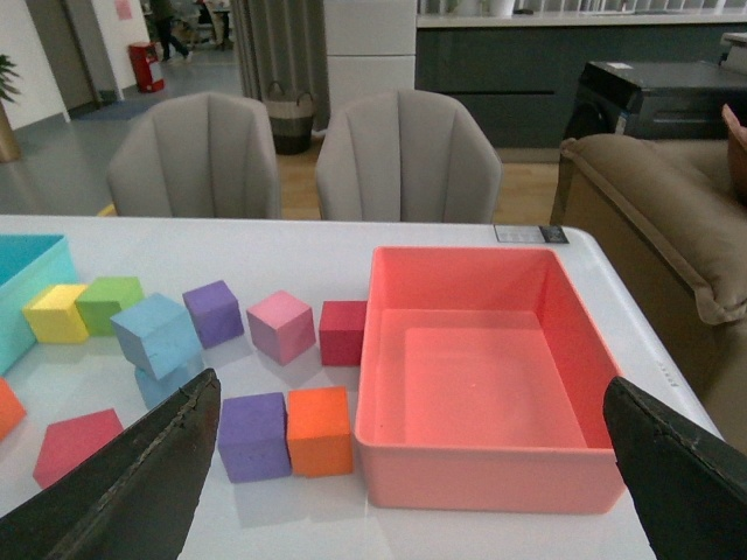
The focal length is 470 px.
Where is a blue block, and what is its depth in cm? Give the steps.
Location: (154, 331)
Endpoints: (139, 302), (175, 369)
Span in the image = √((175 - 139)² + (369 - 302)²) = 76 px
Physical span ≈ 8.4 cm
Depth = focal length × physical span / span in the image = 470 × 8.4 / 76 = 51.9 cm
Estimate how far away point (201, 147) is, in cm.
120.7
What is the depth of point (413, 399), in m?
0.542
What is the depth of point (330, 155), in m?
1.059
